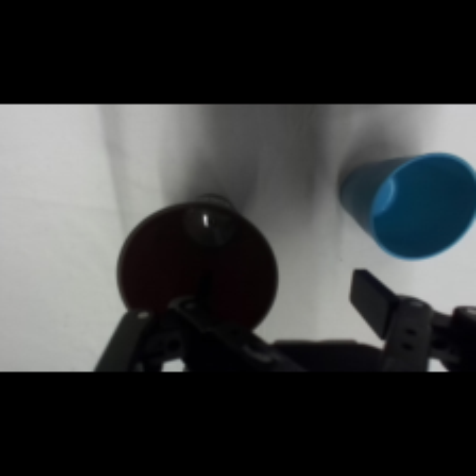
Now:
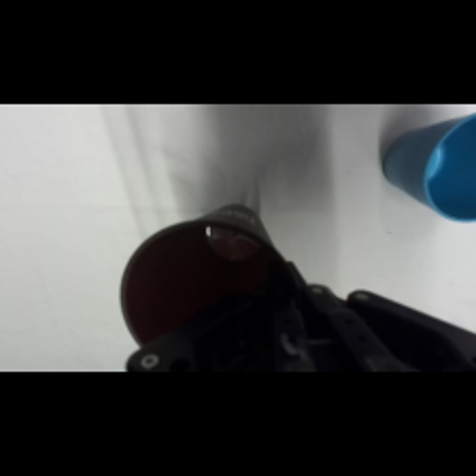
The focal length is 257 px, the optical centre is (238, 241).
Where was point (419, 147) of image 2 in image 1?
[370, 180]
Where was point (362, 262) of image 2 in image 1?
[312, 286]
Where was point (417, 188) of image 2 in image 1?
[364, 220]
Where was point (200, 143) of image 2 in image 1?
[159, 144]
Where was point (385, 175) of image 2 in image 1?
[341, 203]
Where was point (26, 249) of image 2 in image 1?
out of view
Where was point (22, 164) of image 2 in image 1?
out of view
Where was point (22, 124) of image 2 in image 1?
out of view
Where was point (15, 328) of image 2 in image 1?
out of view
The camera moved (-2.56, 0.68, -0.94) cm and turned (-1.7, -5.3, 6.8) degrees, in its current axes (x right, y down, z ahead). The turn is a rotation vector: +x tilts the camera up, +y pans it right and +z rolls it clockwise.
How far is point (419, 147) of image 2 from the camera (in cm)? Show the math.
In image 1: (370, 180)
Lens distortion: small
With the camera's turn undone = (370, 180) rotated by (1.7, 5.3, -6.8) degrees = (394, 151)
Shift in x = 394 - 419 = -25 px
Pixels from centre = 394 - 238 = 156 px
Depth = (focal length · move right - pixels from centre · move ahead) / shift = (257 · (-2.56) - 156 · (-0.94)) / (-25) = (-657.92 - (-146.64)) / (-25) = -511.28 / (-25) = 20.5 cm
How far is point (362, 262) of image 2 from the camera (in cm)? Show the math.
In image 1: (312, 286)
Lens distortion: small
With the camera's turn undone = (312, 286) rotated by (1.7, 5.3, -6.8) degrees = (343, 269)
Shift in x = 343 - 362 = -19 px
Pixels from centre = 343 - 238 = 105 px
Depth = (focal length · move right - pixels from centre · move ahead) / shift = (257 · (-2.56) - 105 · (-0.94)) / (-19) = (-657.92 - (-98.7)) / (-19) = -559.22 / (-19) = 29.4 cm
